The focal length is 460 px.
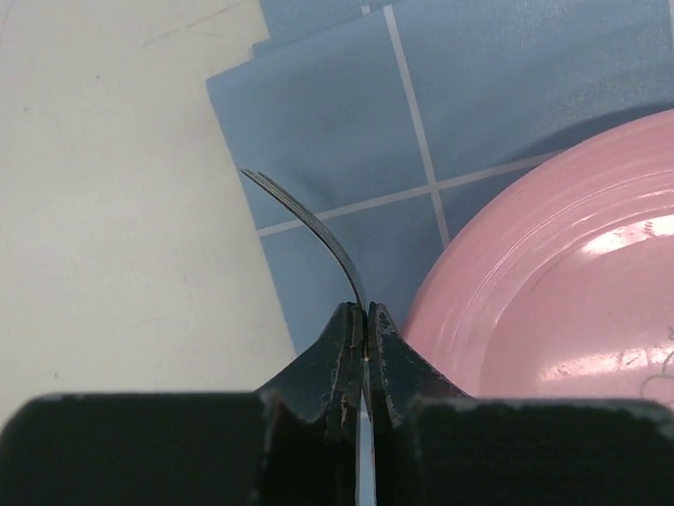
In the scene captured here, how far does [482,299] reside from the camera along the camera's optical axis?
0.485 ft

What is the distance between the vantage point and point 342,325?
0.118m

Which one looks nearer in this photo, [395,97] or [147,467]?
[147,467]

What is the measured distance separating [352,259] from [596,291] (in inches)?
3.43

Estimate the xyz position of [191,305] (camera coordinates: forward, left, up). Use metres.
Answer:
(0.206, 0.064, -0.023)

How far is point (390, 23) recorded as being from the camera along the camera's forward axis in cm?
15.4

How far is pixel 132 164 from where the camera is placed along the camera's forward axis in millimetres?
201

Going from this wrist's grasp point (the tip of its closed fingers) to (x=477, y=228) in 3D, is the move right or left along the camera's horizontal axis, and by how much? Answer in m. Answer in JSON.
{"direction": "right", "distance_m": 0.032}

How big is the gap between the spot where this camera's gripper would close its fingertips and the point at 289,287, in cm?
5.0

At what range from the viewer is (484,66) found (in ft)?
0.483

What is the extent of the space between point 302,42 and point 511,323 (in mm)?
124

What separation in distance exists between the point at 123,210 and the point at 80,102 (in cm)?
4.8

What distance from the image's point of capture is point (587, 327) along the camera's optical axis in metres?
0.149

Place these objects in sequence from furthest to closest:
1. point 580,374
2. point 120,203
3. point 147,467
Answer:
point 120,203
point 580,374
point 147,467

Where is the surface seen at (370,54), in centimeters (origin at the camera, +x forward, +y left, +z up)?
(15.8, -1.2, 6.9)

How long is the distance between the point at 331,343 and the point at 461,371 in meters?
0.072

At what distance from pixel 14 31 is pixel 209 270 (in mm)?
133

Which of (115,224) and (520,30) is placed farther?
(115,224)

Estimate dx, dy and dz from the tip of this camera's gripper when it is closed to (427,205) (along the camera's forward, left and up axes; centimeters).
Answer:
(1.4, -2.3, 3.7)

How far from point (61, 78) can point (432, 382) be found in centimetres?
20.6

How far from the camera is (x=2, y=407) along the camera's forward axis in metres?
0.257

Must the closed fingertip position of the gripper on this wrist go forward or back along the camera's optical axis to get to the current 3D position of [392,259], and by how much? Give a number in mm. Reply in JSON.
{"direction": "forward", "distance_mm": 23}

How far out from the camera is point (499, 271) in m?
0.144

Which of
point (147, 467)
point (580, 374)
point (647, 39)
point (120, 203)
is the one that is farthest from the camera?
point (120, 203)

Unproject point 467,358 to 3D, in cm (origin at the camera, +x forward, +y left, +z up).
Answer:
(15.6, -4.6, -3.7)

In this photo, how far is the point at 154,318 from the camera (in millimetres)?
214

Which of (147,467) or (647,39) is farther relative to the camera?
(647,39)
